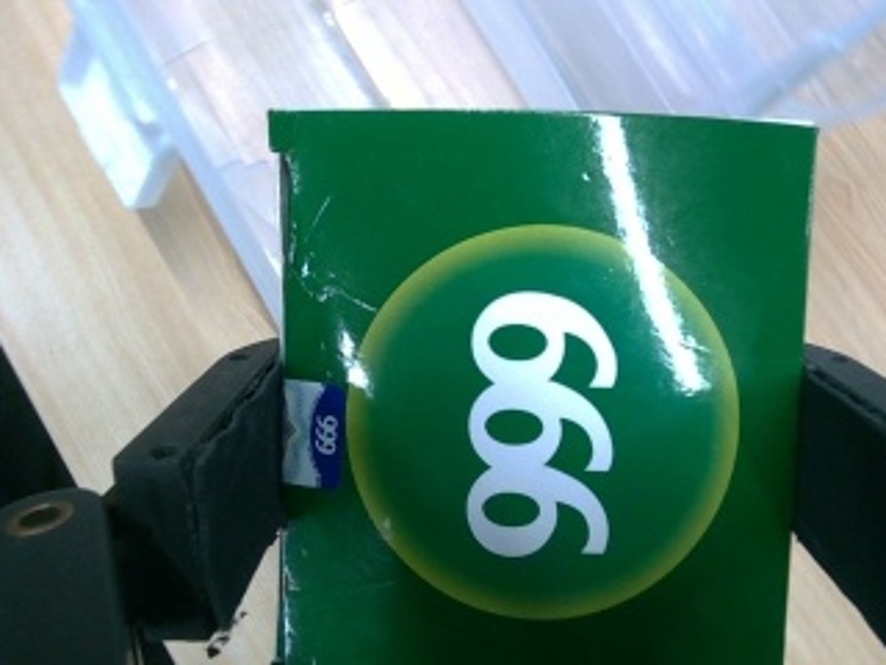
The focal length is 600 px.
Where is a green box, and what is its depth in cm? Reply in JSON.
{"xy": [544, 275], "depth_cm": 8.1}
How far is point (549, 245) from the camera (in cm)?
8.1
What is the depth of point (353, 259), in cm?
8.2
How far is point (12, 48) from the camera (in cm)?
31.4
